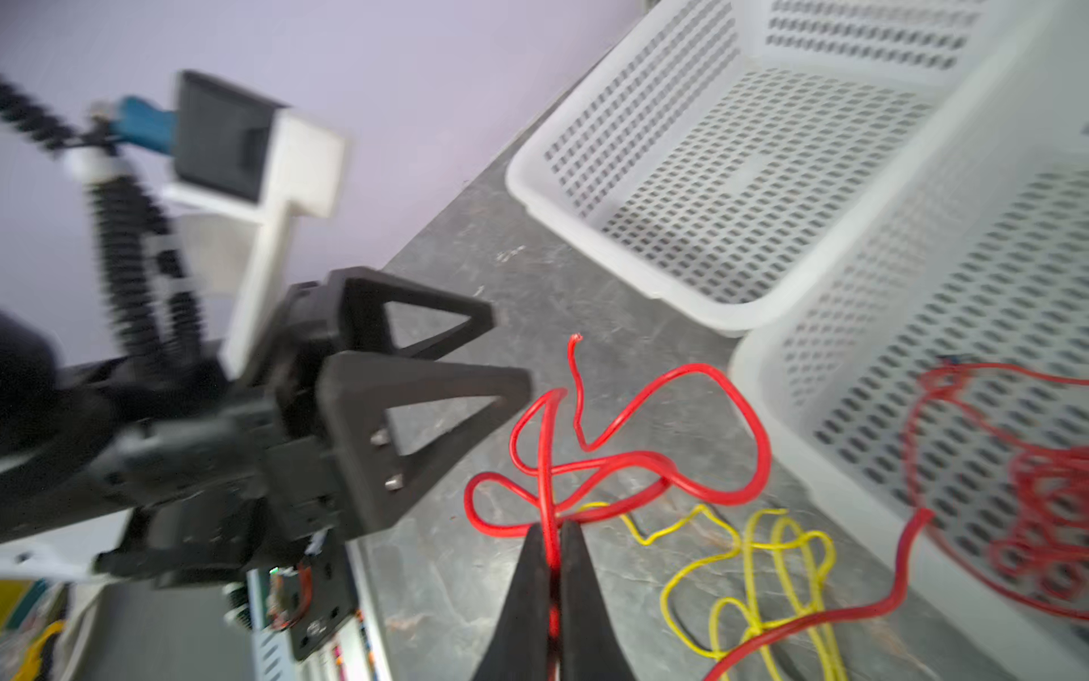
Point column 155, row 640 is 0.0 cm above the work surface.
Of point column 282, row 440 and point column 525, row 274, point column 525, row 274 is lower.
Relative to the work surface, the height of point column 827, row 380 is 1.6 cm.
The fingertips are 21.5 cm off the work surface.
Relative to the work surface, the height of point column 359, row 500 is 20.2 cm.
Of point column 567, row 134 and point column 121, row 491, point column 121, row 491 is higher.
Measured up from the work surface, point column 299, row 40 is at 21.2 cm.
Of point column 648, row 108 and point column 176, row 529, point column 648, row 108 is lower.
